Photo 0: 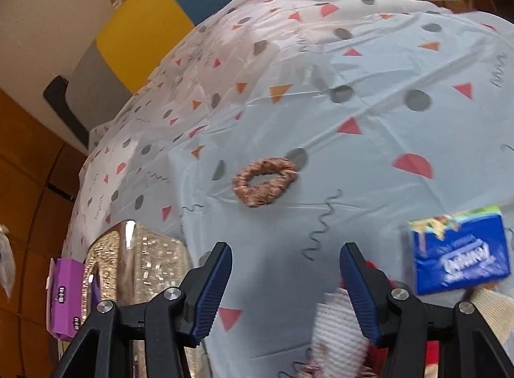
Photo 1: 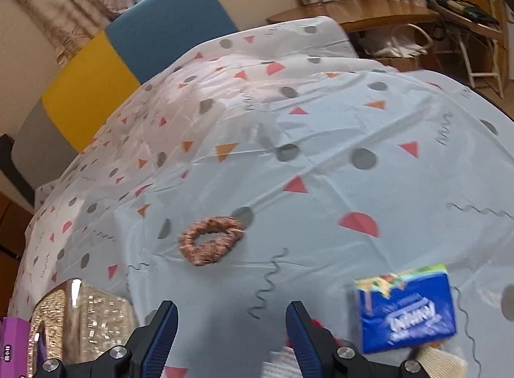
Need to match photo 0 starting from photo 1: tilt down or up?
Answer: Down.
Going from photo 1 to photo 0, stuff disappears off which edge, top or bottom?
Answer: Top.
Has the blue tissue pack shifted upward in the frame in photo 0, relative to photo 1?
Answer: Yes.
